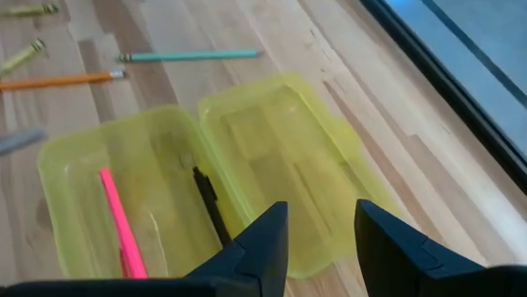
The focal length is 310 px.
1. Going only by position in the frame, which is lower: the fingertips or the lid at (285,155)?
the fingertips
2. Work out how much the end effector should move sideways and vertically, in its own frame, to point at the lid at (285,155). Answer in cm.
left by 1.7 and down by 6.1
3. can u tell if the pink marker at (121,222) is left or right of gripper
left
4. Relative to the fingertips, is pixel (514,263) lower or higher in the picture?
lower
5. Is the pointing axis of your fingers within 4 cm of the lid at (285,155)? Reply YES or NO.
NO
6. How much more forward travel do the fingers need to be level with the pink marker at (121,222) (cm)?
15.2
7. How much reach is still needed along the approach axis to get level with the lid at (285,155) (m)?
0.228
